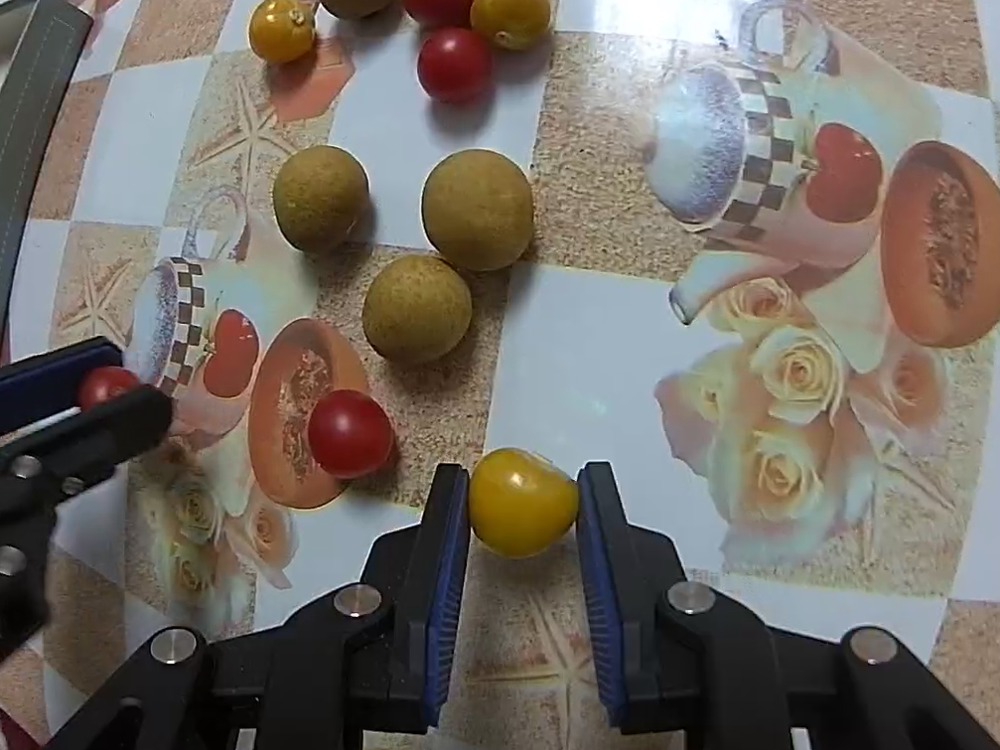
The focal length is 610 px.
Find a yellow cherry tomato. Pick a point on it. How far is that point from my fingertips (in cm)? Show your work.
Where the fingertips would meet: pixel (524, 499), depth: about 12.9 cm
Yellow cherry tomato: pixel (520, 498), depth: about 10.7 cm
Forward = object depth - fingertip depth = 10.7 - 12.9 = -2.2 cm
Right of the fingertips: about -0.1 cm
Down from the fingertips: about -0.7 cm
Total distance = sqrt(forward^2 + right^2 + down^2) = sqrt((-2.2)^2 + (-0.1)^2 + (-0.7)^2) = 2.3 cm
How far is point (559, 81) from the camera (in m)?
0.154
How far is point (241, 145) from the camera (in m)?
0.178
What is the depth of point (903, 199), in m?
0.129
